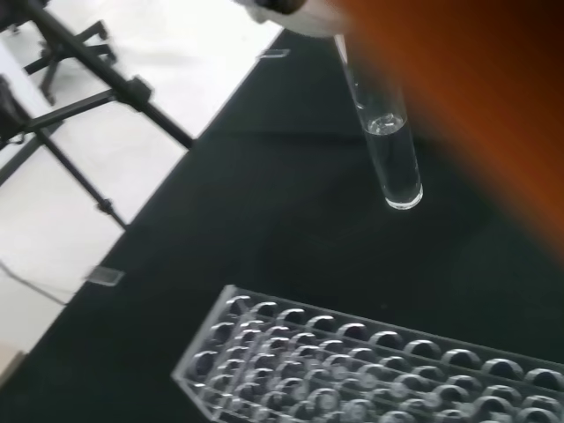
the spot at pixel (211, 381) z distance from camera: 44.3 centimeters
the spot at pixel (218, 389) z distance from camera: 43.7 centimeters
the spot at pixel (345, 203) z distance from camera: 55.9 centimeters
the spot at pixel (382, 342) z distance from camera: 42.9 centimeters
